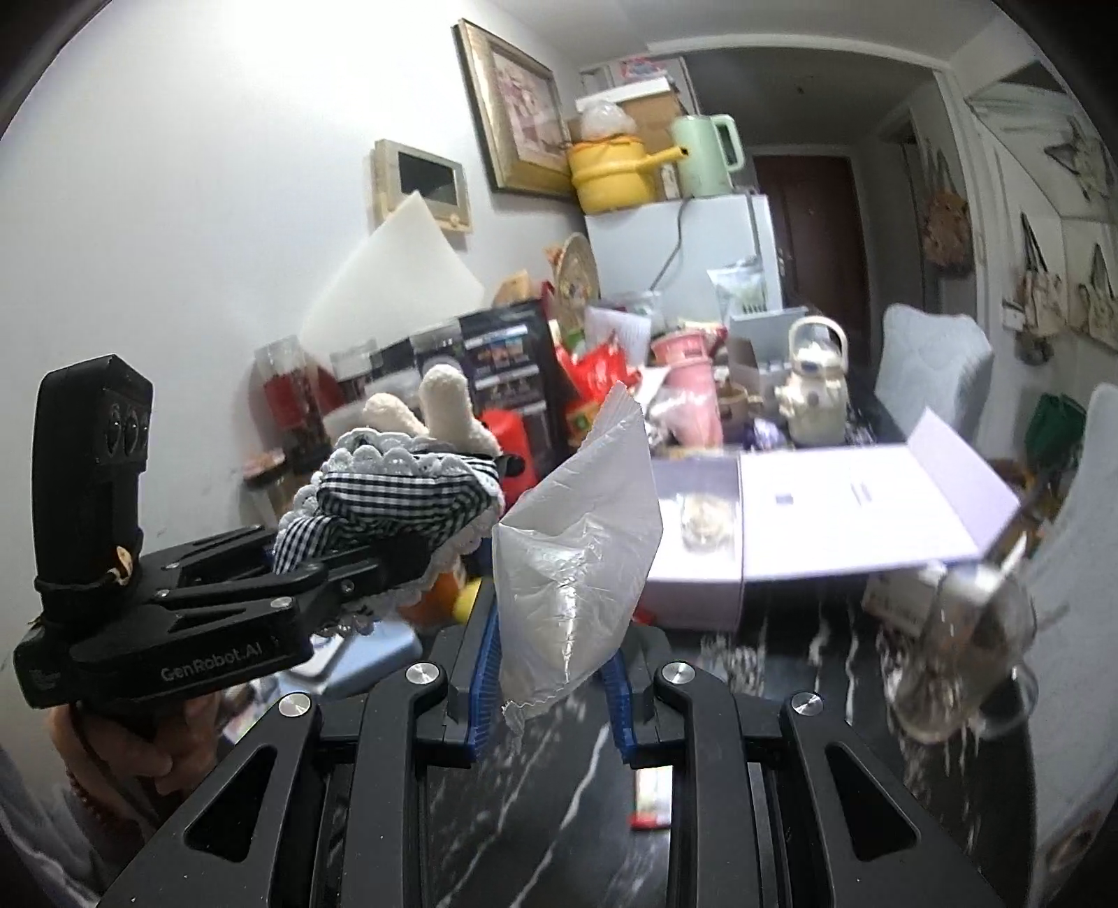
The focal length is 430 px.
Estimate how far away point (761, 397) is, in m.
0.637
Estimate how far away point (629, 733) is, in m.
0.063
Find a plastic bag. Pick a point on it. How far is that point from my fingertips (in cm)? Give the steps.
Where the fingertips would meet: pixel (553, 595), depth: about 12.9 cm
Plastic bag: pixel (580, 559), depth: about 8.2 cm
Ahead = object depth - fingertip depth = 8.2 - 12.9 = -4.7 cm
Right of the fingertips: about 0.5 cm
Down from the fingertips: about -2.0 cm
Distance = sqrt(ahead^2 + right^2 + down^2) = sqrt((-4.7)^2 + 0.5^2 + (-2.0)^2) = 5.1 cm
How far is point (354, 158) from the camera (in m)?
0.477
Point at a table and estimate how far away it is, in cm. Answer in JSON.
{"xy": [559, 804], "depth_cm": 23.0}
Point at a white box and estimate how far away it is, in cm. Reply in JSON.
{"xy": [700, 579], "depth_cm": 32.7}
